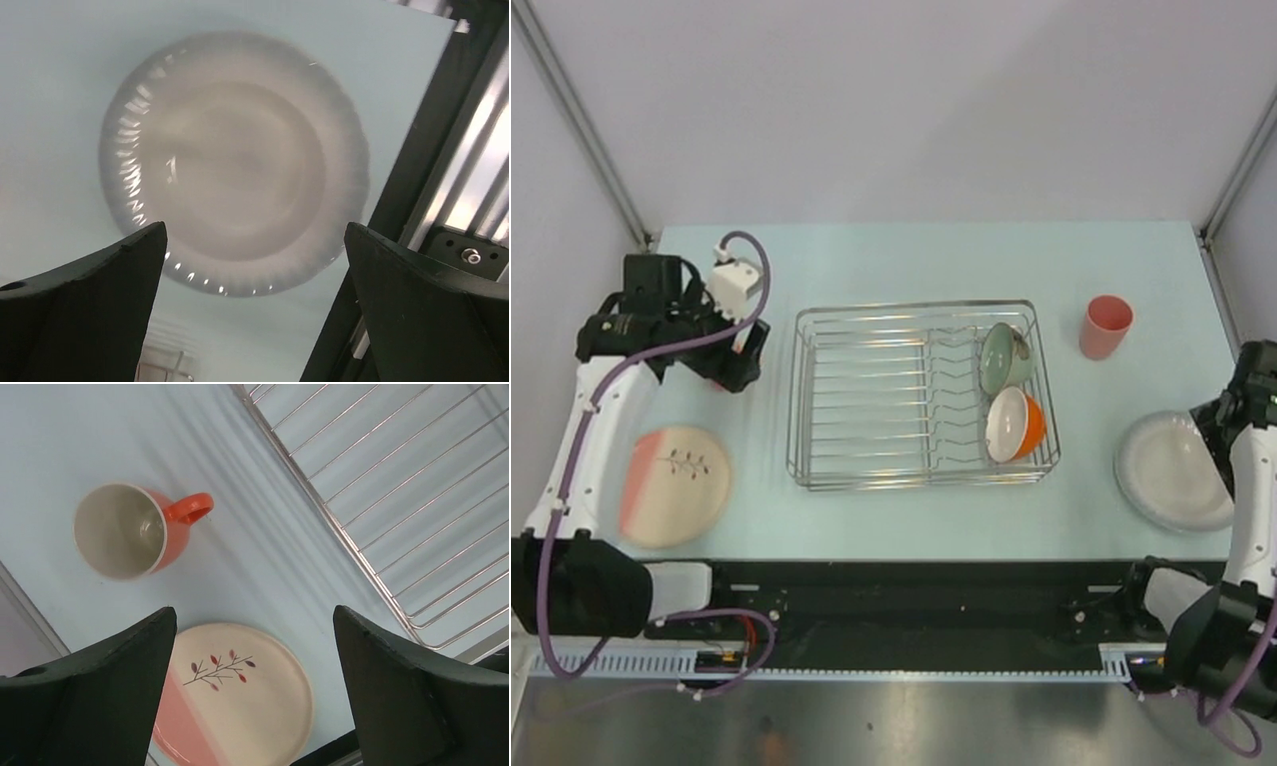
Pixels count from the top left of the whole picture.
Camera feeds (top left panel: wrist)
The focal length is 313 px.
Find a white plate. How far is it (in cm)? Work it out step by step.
Position in the image: (235, 163)
Endpoints: (234, 31), (234, 296)
Size in the image = 296 - 31 = 265 px
Real size ≈ 21.0 cm
Depth = focal length · real size / size in the image = 313 · 21.0 / 265 = 24.8 cm
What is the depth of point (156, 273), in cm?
13.7
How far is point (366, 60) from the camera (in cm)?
24.2
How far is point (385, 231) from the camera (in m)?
0.29
